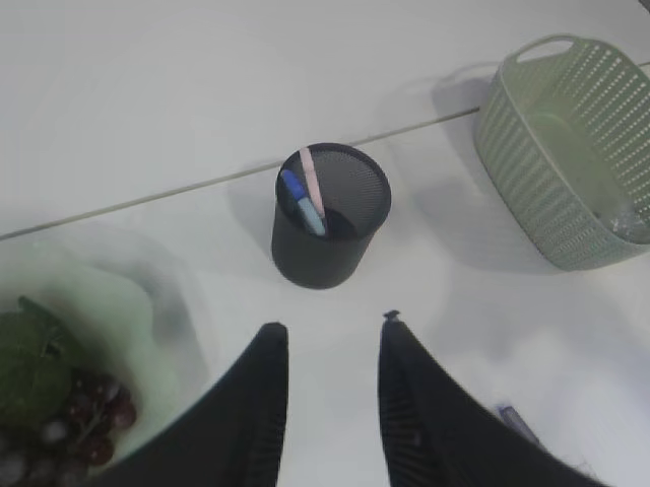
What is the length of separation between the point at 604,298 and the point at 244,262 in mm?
328

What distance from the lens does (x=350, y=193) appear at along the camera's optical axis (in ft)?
1.241

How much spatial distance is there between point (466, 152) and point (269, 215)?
216 mm

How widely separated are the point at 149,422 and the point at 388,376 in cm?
28.5

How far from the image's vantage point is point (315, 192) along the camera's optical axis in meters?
0.326

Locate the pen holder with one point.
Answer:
(330,215)

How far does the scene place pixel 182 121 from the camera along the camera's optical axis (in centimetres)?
48.1

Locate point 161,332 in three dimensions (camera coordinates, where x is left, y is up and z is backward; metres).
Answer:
(0.126, -0.081, -0.387)

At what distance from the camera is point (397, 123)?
0.519 metres

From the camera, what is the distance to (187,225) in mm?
432

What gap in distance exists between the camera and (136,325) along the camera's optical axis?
0.355 metres

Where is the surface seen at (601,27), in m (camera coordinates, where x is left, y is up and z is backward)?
(-0.352, 0.254, -0.642)

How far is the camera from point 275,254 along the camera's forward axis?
412 millimetres

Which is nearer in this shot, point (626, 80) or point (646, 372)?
point (646, 372)

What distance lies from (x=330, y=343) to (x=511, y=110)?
25.2cm

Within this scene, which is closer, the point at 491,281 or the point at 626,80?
the point at 491,281

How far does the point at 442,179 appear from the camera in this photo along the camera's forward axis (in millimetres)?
495

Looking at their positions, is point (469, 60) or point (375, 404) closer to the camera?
point (375, 404)
